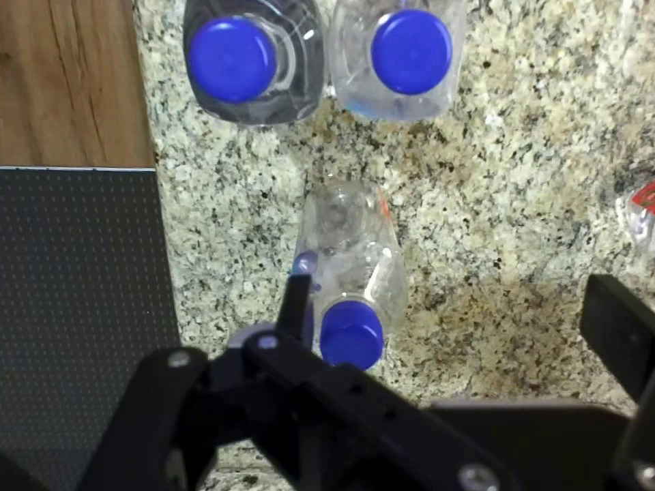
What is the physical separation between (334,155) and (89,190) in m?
1.102

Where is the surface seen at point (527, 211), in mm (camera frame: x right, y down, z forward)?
(159, -27, 390)

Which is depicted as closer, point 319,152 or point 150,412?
point 150,412

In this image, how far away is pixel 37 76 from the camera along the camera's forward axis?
1194mm

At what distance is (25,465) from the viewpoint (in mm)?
1691

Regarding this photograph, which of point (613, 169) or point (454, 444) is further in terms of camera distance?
point (613, 169)

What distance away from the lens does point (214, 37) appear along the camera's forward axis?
17.9 cm

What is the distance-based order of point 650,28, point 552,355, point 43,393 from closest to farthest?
point 650,28 → point 552,355 → point 43,393

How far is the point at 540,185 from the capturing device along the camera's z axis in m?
0.381

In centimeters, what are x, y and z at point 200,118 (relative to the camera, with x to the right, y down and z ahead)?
(-9.2, -9.3, 37.2)

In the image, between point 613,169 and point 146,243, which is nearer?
point 613,169

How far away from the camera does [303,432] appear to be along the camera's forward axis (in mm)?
97

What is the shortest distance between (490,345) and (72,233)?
1222 mm

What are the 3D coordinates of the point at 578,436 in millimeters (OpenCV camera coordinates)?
(44, 34, 85)

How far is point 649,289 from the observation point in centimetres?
41.3

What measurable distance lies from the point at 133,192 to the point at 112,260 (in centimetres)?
21.0

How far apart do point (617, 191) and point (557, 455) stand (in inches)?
14.29

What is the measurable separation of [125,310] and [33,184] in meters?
0.400

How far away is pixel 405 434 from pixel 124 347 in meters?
1.556

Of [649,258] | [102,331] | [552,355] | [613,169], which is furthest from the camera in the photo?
[102,331]

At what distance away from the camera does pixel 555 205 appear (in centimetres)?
38.7

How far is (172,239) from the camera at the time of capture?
1.353 feet

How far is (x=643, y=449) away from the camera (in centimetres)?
7.1
